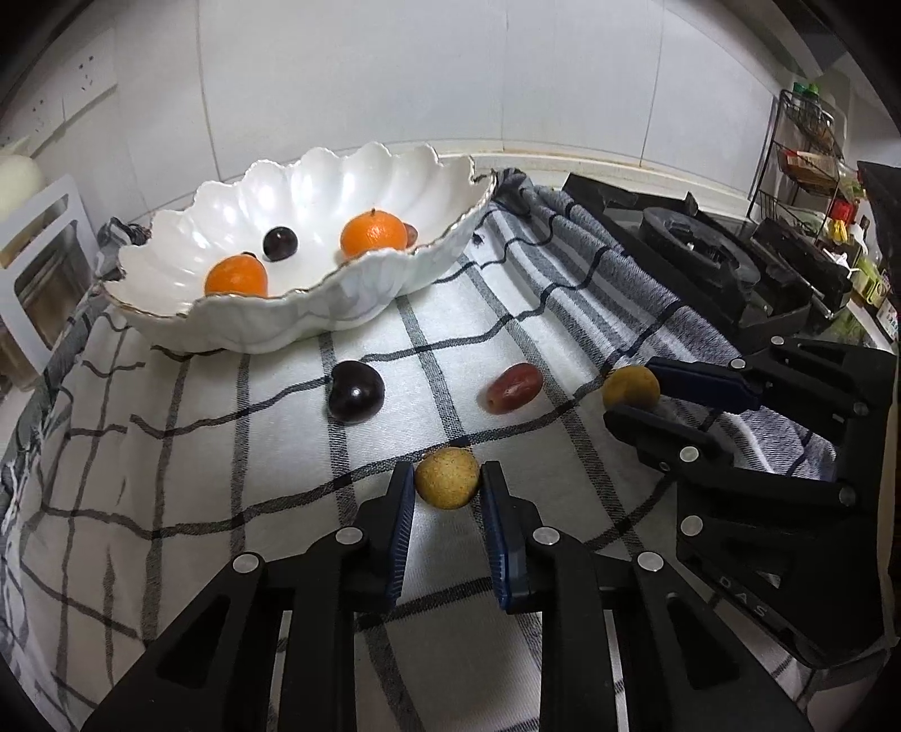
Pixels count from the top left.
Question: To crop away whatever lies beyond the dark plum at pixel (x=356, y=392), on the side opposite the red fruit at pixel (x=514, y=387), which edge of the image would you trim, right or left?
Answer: left

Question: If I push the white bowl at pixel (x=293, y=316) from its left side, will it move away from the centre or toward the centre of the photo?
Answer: toward the centre

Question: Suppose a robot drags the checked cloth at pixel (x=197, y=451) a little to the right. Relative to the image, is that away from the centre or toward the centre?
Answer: toward the centre

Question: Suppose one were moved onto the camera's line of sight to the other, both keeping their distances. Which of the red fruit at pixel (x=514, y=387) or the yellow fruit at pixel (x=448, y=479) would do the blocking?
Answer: the yellow fruit

